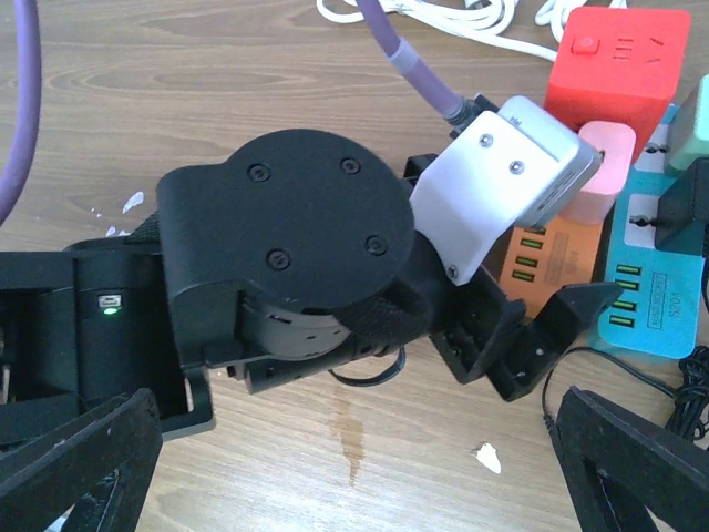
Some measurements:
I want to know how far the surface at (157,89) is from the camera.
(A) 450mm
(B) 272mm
A

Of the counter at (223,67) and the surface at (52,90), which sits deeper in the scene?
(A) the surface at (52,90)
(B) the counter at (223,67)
A

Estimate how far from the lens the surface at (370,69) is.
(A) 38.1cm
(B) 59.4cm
A

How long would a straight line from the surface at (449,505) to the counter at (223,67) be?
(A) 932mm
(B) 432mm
B

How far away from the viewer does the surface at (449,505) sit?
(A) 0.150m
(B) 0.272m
B

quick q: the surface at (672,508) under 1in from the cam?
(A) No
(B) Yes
A

